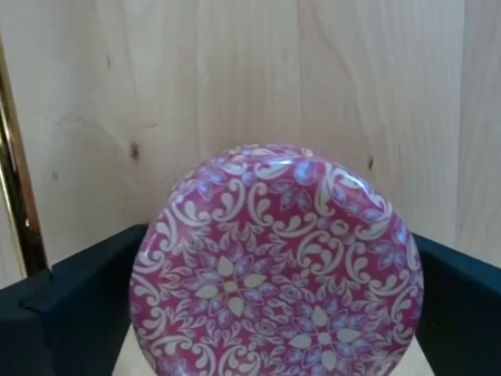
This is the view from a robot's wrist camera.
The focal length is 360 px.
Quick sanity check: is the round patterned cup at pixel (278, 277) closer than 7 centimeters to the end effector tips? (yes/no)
Yes.
